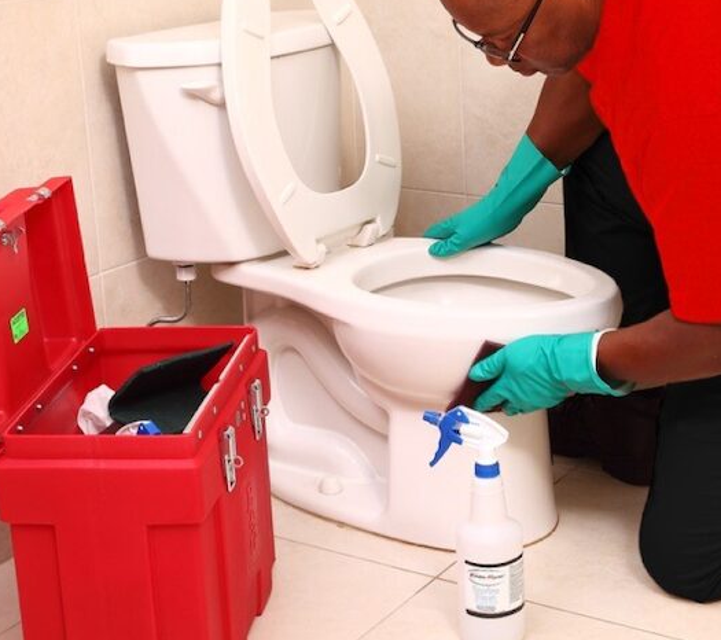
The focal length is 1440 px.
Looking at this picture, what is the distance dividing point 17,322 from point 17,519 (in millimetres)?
230

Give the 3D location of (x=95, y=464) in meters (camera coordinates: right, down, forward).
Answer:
(-0.26, 0.14, 1.47)

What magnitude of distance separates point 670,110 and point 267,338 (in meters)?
0.86

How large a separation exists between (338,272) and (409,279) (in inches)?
5.4

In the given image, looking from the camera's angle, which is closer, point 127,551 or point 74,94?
point 127,551

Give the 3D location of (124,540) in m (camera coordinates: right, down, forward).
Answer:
(-0.24, 0.22, 1.48)

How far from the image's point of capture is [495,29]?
1439mm

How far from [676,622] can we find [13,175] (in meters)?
0.99

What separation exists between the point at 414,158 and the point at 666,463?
2.84 ft

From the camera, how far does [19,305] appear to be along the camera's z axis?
63.9 inches

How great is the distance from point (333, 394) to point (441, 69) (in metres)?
0.61

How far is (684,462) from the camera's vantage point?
5.58 ft

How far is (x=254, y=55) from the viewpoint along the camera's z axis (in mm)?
1861

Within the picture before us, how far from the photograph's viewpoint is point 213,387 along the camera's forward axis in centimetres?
158

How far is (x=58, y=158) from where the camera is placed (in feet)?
6.33

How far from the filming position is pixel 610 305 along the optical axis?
1743 millimetres

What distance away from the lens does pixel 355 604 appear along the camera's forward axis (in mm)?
1755

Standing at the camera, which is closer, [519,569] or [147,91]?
[519,569]

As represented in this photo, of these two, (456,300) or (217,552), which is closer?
(217,552)

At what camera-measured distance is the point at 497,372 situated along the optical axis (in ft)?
5.55

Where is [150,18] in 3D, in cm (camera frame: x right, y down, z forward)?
(-30, -43, 204)
